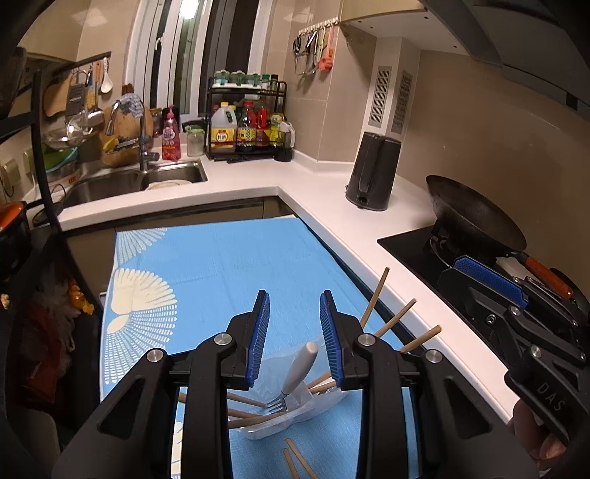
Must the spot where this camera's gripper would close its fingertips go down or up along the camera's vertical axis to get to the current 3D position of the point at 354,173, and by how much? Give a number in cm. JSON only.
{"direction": "up", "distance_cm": 25.3}

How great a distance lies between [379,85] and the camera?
2.551ft

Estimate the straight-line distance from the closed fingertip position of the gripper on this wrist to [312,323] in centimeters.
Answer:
28.7

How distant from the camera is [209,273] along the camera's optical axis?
0.451 metres

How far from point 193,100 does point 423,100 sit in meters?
1.172

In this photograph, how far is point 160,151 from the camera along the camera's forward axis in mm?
949

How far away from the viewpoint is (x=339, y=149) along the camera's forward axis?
954 millimetres

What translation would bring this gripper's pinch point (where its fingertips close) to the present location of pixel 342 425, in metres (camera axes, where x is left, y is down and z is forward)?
(-0.067, 0.230, 0.107)

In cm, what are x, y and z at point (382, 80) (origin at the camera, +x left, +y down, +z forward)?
(-37.7, -69.2, 75.6)

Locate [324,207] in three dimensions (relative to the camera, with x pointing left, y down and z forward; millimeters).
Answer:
(-88, -97, 687)

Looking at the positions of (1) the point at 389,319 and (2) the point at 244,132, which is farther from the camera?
(2) the point at 244,132

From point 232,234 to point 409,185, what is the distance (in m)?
0.817

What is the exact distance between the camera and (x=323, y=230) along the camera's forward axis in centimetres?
59.4

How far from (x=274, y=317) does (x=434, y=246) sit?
1.611ft

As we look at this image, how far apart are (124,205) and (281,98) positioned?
0.962 m

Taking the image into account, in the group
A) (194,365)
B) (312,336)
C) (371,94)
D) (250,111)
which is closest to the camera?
(194,365)

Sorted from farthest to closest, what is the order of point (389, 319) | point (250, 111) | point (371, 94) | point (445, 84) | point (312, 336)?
1. point (250, 111)
2. point (371, 94)
3. point (445, 84)
4. point (389, 319)
5. point (312, 336)

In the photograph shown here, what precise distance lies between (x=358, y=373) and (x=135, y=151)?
1194 millimetres

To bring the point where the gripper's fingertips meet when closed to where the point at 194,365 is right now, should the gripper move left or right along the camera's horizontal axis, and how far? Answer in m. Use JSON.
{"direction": "left", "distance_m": 0.034}

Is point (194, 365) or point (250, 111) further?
point (250, 111)

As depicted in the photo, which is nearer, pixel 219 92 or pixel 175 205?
pixel 175 205

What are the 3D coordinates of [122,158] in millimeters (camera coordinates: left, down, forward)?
(852, -399, 829)

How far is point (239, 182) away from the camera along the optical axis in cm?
78.9

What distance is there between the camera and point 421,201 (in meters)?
0.881

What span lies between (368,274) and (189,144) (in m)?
1.067

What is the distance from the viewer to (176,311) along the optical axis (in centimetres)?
36.1

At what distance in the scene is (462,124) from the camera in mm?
623
